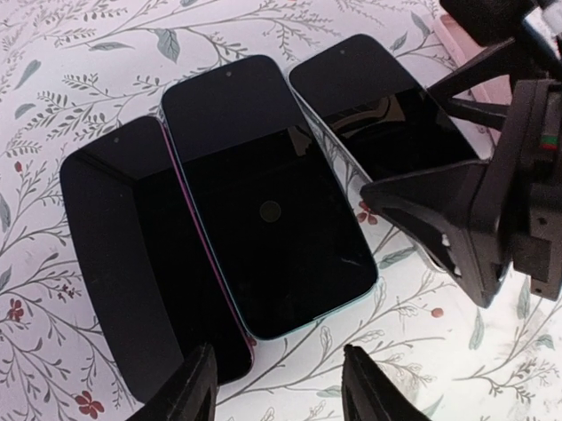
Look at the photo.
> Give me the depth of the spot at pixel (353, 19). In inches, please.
7.3 in
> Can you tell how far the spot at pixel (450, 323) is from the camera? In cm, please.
14.5 cm
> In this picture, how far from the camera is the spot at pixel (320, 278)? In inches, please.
5.5 in
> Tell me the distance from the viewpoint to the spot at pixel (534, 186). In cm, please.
6.4 cm
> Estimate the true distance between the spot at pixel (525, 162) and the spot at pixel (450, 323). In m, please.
0.112 m
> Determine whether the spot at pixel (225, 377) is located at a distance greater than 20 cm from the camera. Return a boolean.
false
